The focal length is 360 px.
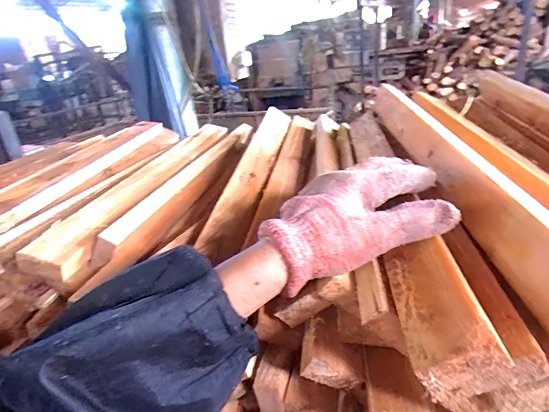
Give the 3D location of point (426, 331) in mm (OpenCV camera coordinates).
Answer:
(81, 67, 193)

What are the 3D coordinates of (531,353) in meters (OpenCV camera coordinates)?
(0.123, 0.071, 0.174)

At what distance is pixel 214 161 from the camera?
567 millimetres

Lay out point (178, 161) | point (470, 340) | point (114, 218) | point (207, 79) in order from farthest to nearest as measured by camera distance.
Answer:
point (207, 79), point (178, 161), point (114, 218), point (470, 340)

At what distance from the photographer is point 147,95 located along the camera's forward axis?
1.729 meters

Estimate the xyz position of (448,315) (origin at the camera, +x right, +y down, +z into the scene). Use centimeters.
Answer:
(9.2, 5.8, 19.1)

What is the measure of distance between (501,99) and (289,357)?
1.535ft

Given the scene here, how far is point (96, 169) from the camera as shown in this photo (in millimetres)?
546

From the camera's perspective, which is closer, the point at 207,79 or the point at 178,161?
the point at 178,161

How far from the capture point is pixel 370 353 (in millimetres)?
270

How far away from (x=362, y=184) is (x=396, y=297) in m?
0.081

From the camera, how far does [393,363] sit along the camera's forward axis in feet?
0.855

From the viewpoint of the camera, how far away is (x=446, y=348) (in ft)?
0.581

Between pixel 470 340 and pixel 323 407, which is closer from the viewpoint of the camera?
pixel 470 340

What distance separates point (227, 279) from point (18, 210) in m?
0.300

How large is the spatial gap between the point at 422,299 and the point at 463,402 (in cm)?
5.8

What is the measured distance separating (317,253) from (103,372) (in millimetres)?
149

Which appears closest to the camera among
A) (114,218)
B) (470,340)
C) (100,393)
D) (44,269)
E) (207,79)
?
(470,340)

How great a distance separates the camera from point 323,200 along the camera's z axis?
25.7cm

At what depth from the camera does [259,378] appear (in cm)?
28.0

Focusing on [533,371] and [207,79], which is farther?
[207,79]

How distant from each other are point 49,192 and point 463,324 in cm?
46.9

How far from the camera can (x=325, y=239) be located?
0.242m
